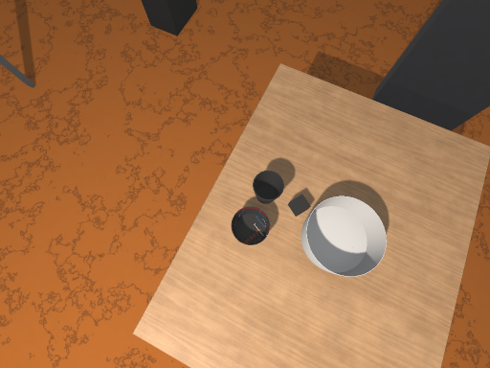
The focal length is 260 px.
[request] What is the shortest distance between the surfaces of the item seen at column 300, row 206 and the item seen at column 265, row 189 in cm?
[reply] 3.9 cm
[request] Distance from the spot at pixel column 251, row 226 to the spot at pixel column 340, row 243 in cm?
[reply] 27.6 cm
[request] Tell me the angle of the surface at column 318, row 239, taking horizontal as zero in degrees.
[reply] 0 degrees
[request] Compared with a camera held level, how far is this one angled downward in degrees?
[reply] 73 degrees
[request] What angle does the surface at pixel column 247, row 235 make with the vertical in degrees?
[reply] 90 degrees
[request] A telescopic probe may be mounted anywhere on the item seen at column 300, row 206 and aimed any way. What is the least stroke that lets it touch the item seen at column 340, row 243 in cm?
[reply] 1.2 cm
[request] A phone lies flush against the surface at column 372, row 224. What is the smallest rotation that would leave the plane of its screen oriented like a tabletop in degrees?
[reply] 86 degrees
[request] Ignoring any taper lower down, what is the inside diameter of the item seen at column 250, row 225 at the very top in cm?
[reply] 10.8 cm
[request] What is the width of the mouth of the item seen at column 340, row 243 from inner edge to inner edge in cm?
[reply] 21.3 cm
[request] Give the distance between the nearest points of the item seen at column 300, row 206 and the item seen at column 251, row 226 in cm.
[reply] 8.9 cm
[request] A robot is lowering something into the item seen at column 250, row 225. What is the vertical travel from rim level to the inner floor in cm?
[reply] 6.6 cm
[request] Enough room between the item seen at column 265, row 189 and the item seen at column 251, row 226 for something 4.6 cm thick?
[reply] no
